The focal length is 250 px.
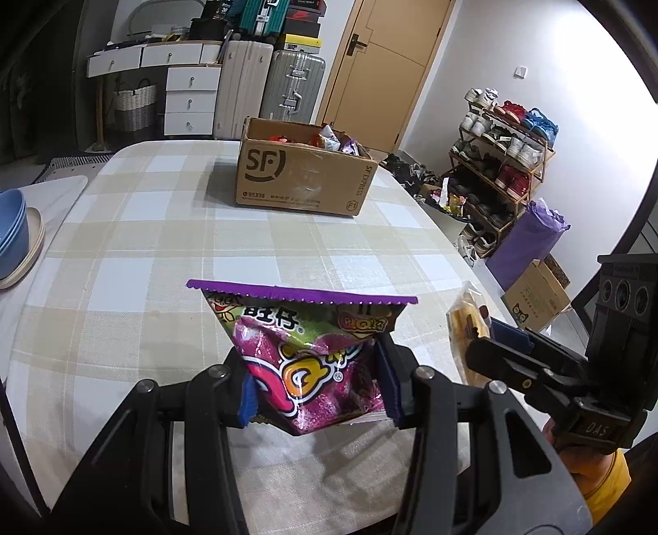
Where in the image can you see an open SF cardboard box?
[304, 173]

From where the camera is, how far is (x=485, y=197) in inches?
72.34

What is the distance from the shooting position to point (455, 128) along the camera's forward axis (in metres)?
2.257

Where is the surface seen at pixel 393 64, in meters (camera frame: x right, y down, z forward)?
(0.833, -2.294, 2.273)

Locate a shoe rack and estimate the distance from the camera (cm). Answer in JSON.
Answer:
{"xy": [501, 156], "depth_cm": 164.9}

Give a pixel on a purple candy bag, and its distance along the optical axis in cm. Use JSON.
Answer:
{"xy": [309, 354], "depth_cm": 9.6}

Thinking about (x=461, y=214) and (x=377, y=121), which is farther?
(x=377, y=121)

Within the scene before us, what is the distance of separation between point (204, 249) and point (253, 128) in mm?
289

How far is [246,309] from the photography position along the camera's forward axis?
0.095m

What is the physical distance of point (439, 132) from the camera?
8.143 ft

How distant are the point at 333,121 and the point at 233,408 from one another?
10.185ft

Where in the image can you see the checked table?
[144, 254]

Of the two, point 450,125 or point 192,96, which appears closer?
point 192,96

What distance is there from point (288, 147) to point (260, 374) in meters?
0.353

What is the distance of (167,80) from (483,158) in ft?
9.328

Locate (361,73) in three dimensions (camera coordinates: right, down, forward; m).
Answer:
(0.437, -2.105, 2.313)

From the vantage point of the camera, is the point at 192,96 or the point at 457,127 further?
the point at 457,127

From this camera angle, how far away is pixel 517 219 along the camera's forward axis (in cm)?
155.8

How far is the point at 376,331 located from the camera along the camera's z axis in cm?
10.4

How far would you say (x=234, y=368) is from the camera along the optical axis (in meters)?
0.084

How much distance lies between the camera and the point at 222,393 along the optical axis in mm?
70
